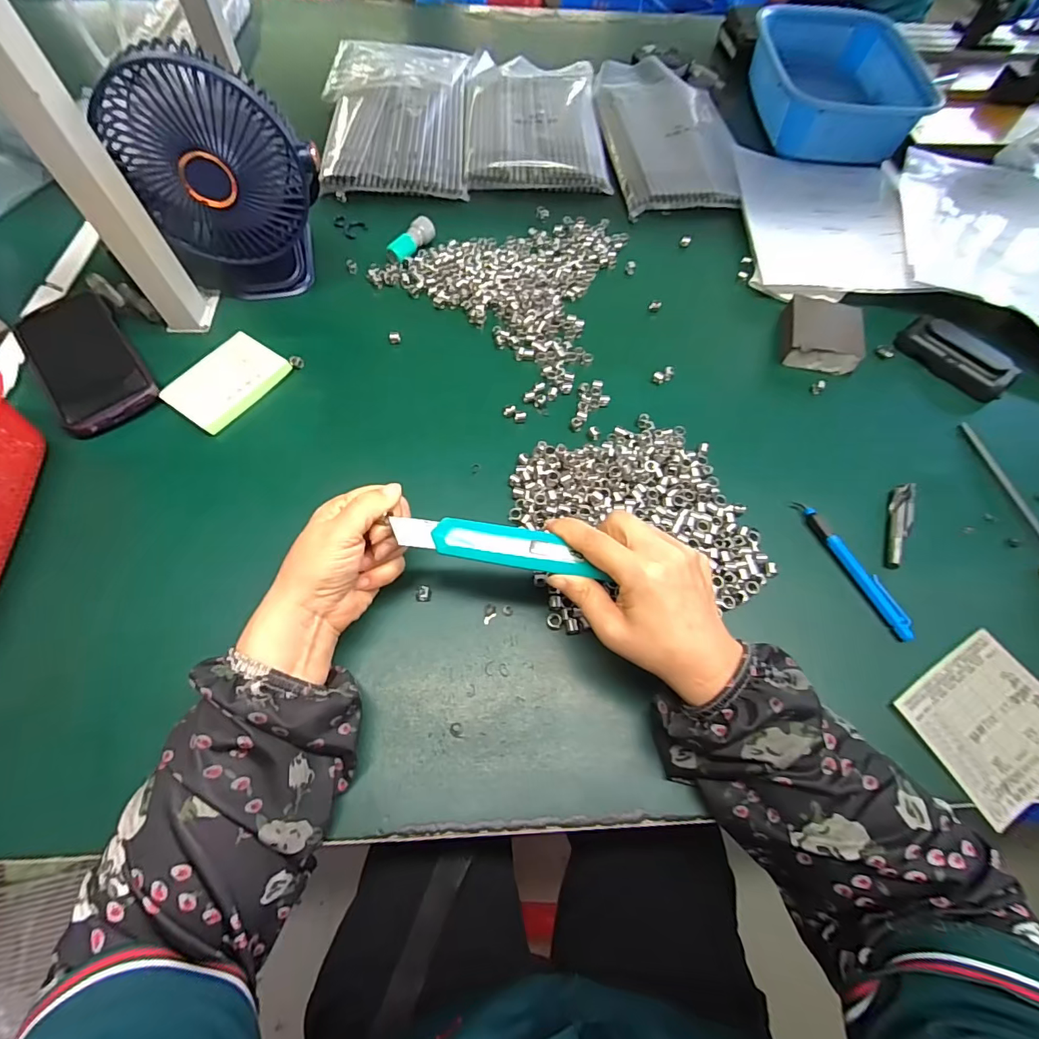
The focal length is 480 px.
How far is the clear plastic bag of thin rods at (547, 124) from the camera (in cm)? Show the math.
Edges: (465, 132), (601, 132)
Real span across the view ≈ 18.8 cm
Apparent span = 601 - 465 = 136 px
Depth = focal length · real span / apparent span = 480 · 18.8 / 136 = 66.4 cm
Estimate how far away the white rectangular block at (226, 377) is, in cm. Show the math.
Edges: (184, 417), (268, 347)
Real span across the view ≈ 9.8 cm
Apparent span = √((268 - 184)² + (417 - 347)²) = 109 px
Depth = focal length · real span / apparent span = 480 · 9.8 / 109 = 43.2 cm
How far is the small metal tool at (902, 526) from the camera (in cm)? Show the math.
Edges: (902, 484), (898, 568)
Real span across the view ≈ 7.0 cm
Apparent span = √((902 - 898)² + (568 - 484)²) = 84 px
Depth = focal length · real span / apparent span = 480 · 7.0 / 84 = 40.0 cm
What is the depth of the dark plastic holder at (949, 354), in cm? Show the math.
Edges: (906, 326), (1008, 389)
Real span across the view ≈ 11.9 cm
Apparent span = √((1008 - 906)² + (389 - 326)²) = 120 px
Depth = focal length · real span / apparent span = 480 · 11.9 / 120 = 47.6 cm
